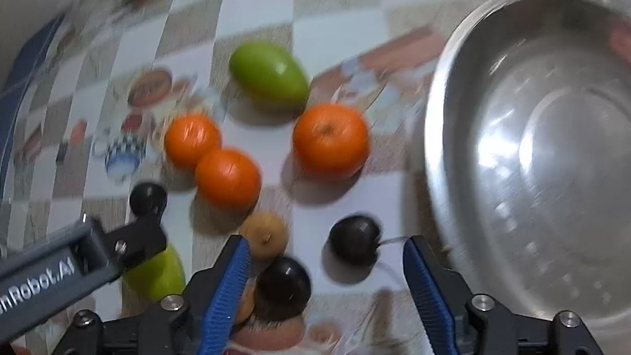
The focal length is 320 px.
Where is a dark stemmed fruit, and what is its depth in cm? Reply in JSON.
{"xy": [354, 238], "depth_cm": 14.0}
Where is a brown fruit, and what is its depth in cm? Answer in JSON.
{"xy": [265, 234], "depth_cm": 14.7}
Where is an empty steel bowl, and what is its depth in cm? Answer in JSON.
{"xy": [586, 167], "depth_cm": 13.7}
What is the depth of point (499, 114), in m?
0.159
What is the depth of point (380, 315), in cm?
14.1
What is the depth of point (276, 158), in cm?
18.3
